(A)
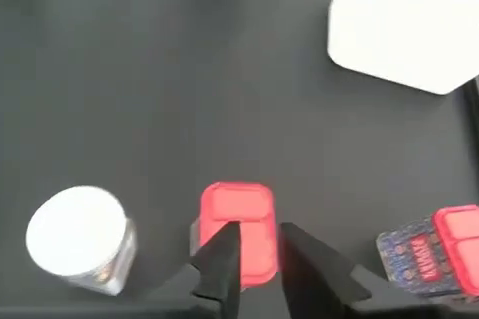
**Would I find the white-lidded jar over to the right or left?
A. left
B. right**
A

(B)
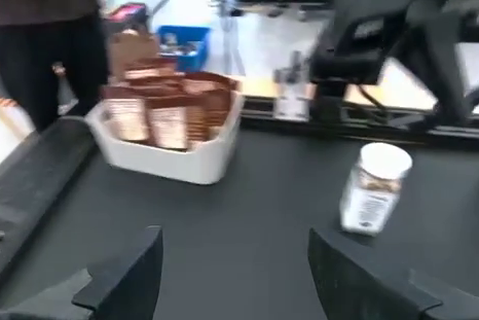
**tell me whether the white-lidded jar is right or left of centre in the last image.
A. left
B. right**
B

